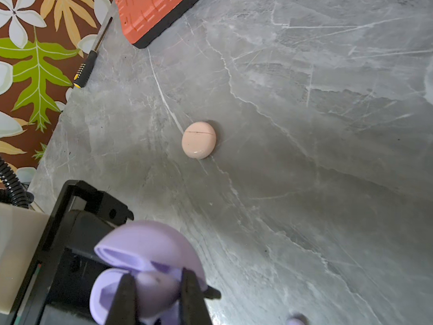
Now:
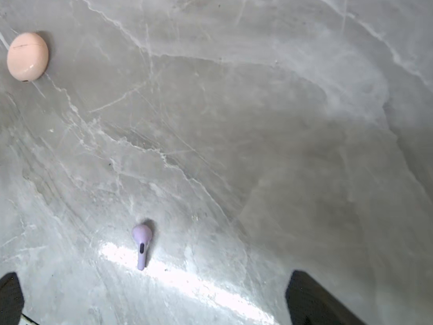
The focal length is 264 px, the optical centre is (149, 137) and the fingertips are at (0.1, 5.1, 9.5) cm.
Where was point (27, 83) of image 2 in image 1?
[194, 159]
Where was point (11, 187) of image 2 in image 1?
[168, 239]
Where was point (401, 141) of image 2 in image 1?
out of view
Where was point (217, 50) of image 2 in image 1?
[394, 180]
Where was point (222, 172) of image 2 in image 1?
[393, 298]
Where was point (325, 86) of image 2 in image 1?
out of view
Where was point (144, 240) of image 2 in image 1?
out of view
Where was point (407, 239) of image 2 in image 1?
out of view
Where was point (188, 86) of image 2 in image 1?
[357, 205]
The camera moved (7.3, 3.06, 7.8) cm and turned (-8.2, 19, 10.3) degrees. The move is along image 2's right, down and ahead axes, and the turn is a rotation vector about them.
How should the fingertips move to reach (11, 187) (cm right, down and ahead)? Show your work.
In image 1: (168, 239)
Lens distortion: small
Corrected for the turn = (168, 239) rotated by (8.2, -19, -10.3) degrees = (95, 202)
Disparity in x = 95 − 11 = 84 px
Pixels from centre = 95 − 149 = -54 px
Depth = (focal length × move right − pixels from centre × move ahead) ÷ disparity = (264 × 7.3 − (-54) × 7.8) ÷ 84 = (1927.2 − (-421.2)) ÷ 84 = 2348.4 ÷ 84 = 28.0 cm
Right of the camera ≈ -14.7 cm
Down from the camera ≈ 4.9 cm
From the fingertips = (right, down, depth) − fingertips = (-14.7, 4.9, 28.0) − (0.1, 5.1, 9.5) = (-14.8, -0.2, 18.5) cm
Between the fingers? no
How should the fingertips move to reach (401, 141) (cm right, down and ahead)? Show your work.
In image 1: out of view, so can't triangulate
Depth by eye ≈ 15.7 cm
Right of the camera = (x − centre x) × depth ÷ focal length = (401 − 149) × 15.7 ÷ 264 = 15.0 cm
Down from the camera = (y − centre y) × depth ÷ focal length = (141 − 137) × 15.7 ÷ 264 = 0.2 cm
From the fingertips = (right, down, depth) − fingertips = (15.0, 0.2, 15.7) − (0.1, 5.1, 9.5) = (14.9, -4.9, 6.2) cm
Between the fingers? no
